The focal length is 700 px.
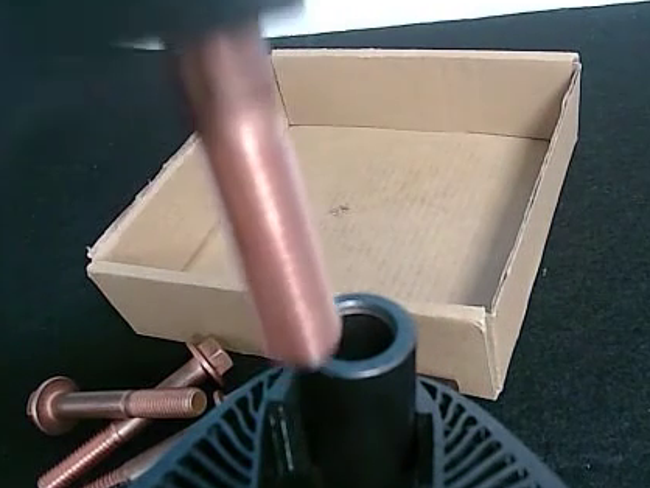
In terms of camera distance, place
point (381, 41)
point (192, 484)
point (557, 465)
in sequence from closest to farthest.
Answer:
point (192, 484) < point (557, 465) < point (381, 41)

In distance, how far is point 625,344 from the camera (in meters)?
0.23

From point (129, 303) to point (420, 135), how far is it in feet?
0.54

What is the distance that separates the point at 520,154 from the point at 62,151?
262 millimetres

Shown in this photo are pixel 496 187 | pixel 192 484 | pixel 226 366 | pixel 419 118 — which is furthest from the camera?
pixel 419 118

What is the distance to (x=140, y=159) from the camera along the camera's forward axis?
40.0 cm

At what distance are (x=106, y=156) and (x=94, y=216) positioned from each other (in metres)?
0.06

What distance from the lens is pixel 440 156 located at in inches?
13.17

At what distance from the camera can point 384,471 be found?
4.71 inches

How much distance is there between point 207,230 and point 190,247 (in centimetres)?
1.6

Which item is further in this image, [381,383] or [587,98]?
[587,98]

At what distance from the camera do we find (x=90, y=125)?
17.44 inches

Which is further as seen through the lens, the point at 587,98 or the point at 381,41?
the point at 381,41

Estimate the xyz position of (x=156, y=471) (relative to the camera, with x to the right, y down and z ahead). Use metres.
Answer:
(-0.023, 0.032, 0.100)

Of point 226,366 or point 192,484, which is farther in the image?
point 226,366

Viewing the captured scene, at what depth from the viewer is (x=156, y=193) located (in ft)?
1.01

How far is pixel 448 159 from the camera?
0.33 meters

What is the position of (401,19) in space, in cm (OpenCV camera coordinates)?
(4.8, -14.0, 44.4)

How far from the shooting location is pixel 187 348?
0.926 ft

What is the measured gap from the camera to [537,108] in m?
0.32

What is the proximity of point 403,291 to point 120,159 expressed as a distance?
20.3 centimetres

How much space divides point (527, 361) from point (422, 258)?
0.07 m

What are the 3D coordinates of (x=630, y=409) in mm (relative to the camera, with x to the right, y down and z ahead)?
(97, 53, 214)
